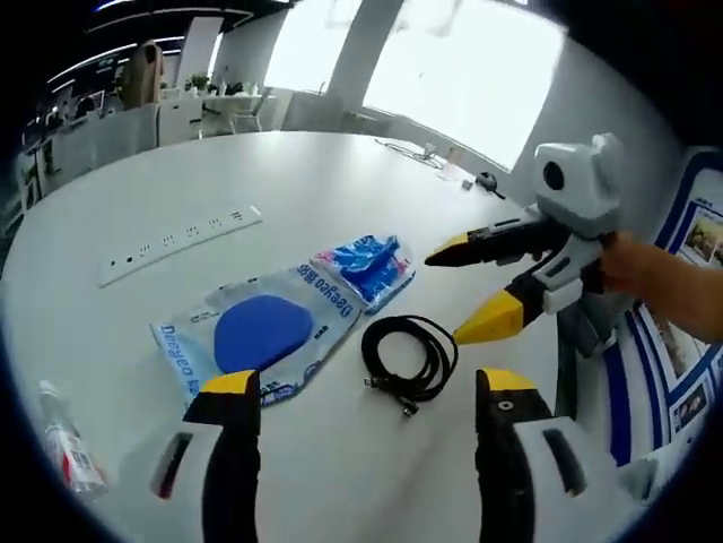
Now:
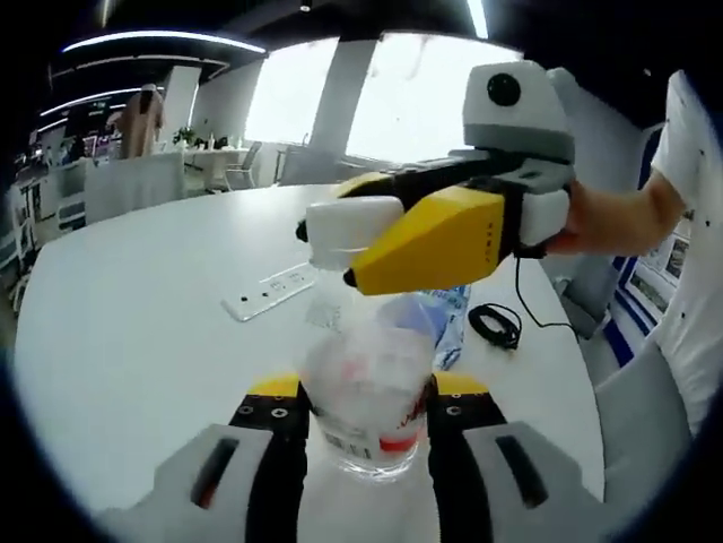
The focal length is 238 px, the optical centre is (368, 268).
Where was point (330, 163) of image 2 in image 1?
[339, 113]
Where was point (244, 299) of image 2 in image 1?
[113, 263]
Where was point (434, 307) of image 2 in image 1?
[303, 305]
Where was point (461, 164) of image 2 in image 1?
moved
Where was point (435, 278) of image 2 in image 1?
moved
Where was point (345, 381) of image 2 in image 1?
out of view
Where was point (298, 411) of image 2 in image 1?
on the gripper
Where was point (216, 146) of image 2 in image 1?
[228, 92]
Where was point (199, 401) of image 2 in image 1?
out of view
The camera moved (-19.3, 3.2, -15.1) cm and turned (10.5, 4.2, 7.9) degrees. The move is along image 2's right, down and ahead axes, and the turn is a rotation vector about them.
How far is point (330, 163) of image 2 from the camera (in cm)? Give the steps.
In image 1: (339, 113)
Lens distortion: too large to triangulate
Estimated depth ≈ 209.2 cm
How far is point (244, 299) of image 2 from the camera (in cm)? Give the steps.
In image 1: (113, 263)
Lens distortion: too large to triangulate
Estimated depth ≈ 30.3 cm
